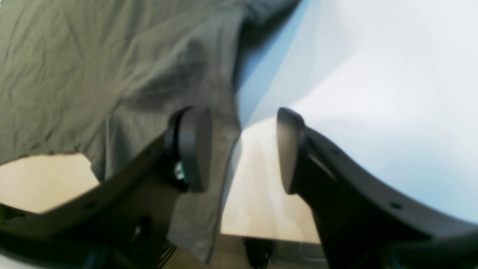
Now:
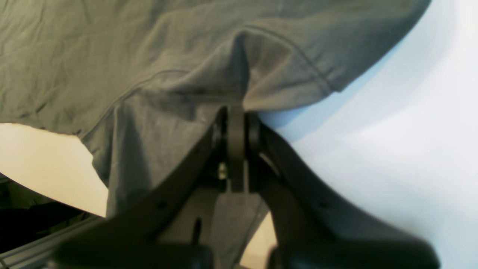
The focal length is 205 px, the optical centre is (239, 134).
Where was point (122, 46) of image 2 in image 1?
[107, 69]
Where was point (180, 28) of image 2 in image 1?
[148, 44]
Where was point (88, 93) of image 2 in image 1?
[85, 113]
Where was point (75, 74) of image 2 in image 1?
[74, 100]
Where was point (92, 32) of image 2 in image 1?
[84, 64]
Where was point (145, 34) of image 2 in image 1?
[123, 56]
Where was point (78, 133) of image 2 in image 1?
[79, 147]
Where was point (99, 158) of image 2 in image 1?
[96, 163]
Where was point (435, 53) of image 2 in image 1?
[324, 18]
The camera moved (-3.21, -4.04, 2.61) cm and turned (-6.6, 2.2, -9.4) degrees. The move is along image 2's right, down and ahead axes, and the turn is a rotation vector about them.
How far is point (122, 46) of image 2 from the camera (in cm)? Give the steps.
Same point in image 1: (107, 69)
Lens distortion: small
Without the rotation = (107, 69) rotated by (6.6, -2.2, 9.4) degrees = (104, 16)
Disparity in y = 16 − 46 = -30 px
Pixels from centre = 16 − 134 = -118 px
Depth = (focal length × move down − pixels from centre × move ahead) / disparity = (205 × (-4.04) − (-118) × 2.61) / (-30) = (-828.2 − (-307.98)) / (-30) = -520.22 / (-30) = 17.3 cm
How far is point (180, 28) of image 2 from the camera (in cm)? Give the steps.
Same point in image 1: (148, 44)
Lens distortion: small
Without the rotation = (148, 44) rotated by (6.6, -2.2, 9.4) degrees = (151, -4)
Disparity in y = -4 − 28 = -32 px
Pixels from centre = -4 − 134 = -138 px
Depth = (focal length × move down − pixels from centre × move ahead) / disparity = (205 × (-4.04) − (-138) × 2.61) / (-32) = (-828.2 − (-360.18)) / (-32) = -468.02 / (-32) = 14.6 cm
